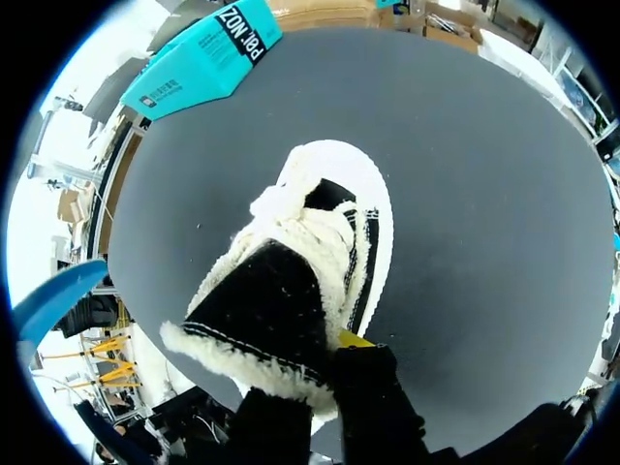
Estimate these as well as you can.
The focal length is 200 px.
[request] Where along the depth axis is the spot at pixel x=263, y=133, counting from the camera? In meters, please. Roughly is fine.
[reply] Around 0.22 meters.
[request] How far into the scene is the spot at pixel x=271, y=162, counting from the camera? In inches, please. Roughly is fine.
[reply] Depth: 8 inches.
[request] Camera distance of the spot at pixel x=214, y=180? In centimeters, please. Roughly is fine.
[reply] That's 23 centimeters.
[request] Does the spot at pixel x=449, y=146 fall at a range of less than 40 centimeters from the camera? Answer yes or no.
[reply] Yes
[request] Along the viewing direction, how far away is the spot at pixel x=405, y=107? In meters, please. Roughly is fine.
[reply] 0.18 meters, roughly.
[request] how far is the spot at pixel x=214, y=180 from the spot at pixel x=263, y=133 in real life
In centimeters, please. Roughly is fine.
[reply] The distance is about 9 centimeters.
